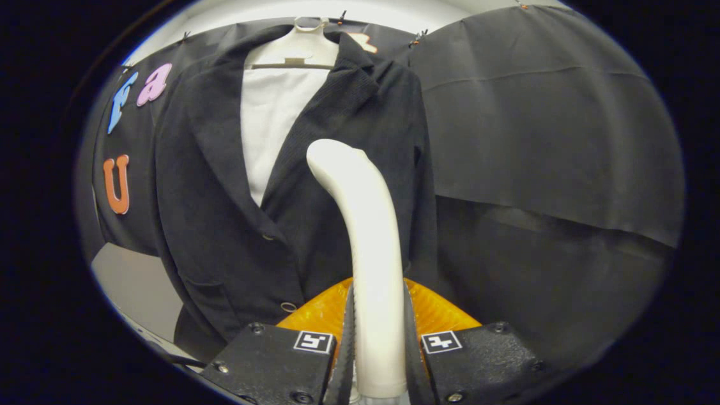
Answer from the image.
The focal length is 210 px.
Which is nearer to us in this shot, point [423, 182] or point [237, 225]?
point [237, 225]
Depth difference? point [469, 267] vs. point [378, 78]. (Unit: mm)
268 mm
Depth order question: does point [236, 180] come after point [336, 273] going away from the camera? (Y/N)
N
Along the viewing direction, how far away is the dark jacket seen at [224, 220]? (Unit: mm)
189 mm
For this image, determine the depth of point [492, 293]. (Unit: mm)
422 mm
